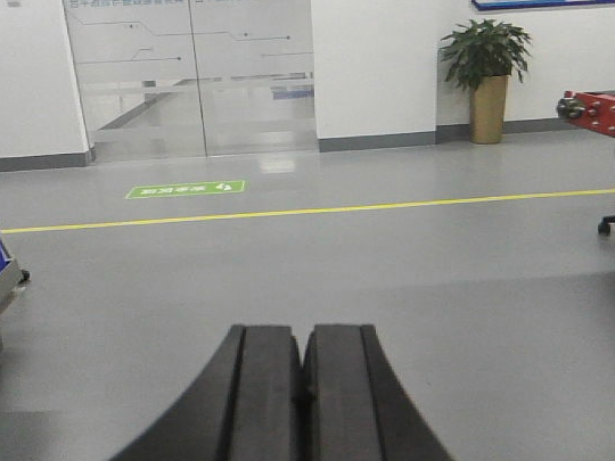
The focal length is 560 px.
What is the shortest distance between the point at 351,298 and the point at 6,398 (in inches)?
45.12

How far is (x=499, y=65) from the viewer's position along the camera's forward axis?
13.606 feet

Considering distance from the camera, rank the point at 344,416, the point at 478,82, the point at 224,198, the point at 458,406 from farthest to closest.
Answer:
1. the point at 478,82
2. the point at 224,198
3. the point at 458,406
4. the point at 344,416

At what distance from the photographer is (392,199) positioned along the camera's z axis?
10.409 feet

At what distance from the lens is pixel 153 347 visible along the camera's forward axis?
183.7cm

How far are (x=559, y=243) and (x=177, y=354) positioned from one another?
169.2 cm

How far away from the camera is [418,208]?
300.3 centimetres

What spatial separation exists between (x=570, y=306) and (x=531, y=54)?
309.2 centimetres

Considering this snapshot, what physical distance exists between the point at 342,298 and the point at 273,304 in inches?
9.95

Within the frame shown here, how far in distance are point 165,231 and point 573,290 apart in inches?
73.33

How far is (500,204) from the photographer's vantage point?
3.013 meters

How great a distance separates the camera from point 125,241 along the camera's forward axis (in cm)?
275.9

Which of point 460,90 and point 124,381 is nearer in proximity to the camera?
point 124,381

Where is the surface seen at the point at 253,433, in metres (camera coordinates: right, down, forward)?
(-0.009, 0.032, 0.092)

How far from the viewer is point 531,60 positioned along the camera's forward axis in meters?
4.454

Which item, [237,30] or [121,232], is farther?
[237,30]

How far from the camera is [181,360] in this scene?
175.6cm

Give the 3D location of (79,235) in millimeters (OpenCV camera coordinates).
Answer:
(-1177, 24, 2882)

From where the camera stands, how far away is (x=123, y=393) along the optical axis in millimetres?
1615

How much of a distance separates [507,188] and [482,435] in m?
2.135

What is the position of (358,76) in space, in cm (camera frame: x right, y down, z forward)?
(38.2, -116.5, 422.7)

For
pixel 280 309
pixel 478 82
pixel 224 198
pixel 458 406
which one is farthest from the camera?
pixel 478 82
